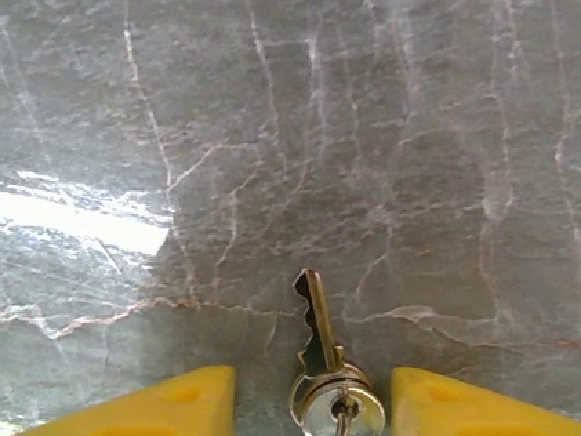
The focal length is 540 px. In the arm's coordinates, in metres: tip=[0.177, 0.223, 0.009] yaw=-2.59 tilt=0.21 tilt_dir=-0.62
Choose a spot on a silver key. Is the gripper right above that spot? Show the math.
Silver key: at (338, 413)
Where the gripper would land: (316, 390)
Gap right in the picture ≈ 0.004 m
Gap up in the picture ≈ -0.001 m
Picture right, in the arm's axes = (cos(yaw), sin(yaw)) = (cos(-2.59), sin(-2.59)) = (-0.852, -0.524)
Picture up, in the arm's axes = (-sin(yaw), cos(yaw)) = (0.524, -0.852)
Move = gap right * picture right + gap up * picture up = 0.004 * (-0.852, -0.524) + (-0.001) * (0.524, -0.852) = (-0.004, -0.001) m
Goal = tip + move = (0.177, 0.223) + (-0.004, -0.001) = (0.173, 0.222) m
Distance to move = sqrt((-0.004)^2 + (-0.001)^2) = 0.004 m
Lined up (within 0.02 m)? 0.004 < 0.02, so yes
